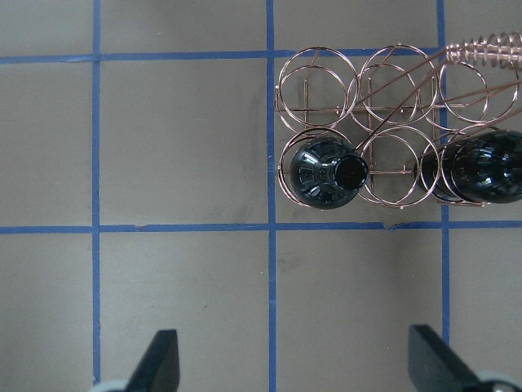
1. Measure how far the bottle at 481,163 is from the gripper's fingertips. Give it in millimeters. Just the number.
290
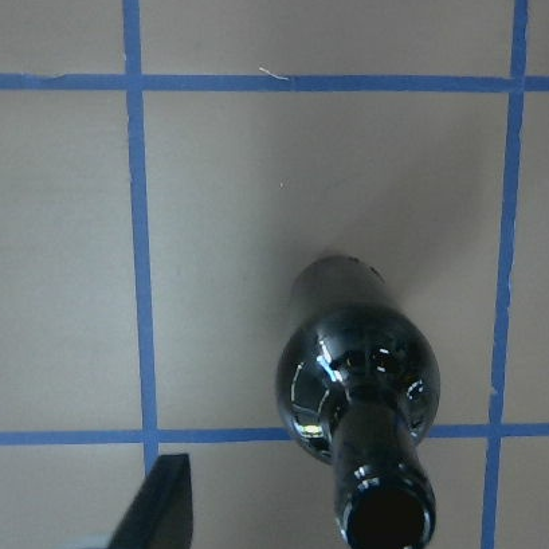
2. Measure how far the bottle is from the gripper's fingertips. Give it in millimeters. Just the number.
91
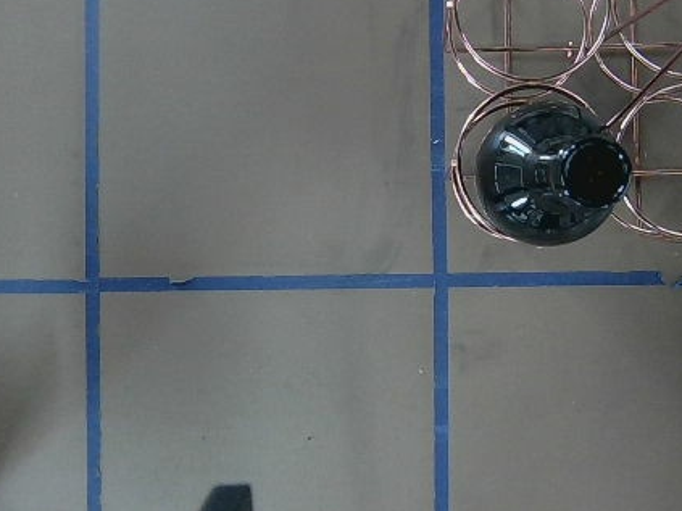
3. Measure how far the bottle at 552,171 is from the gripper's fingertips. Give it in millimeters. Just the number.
146
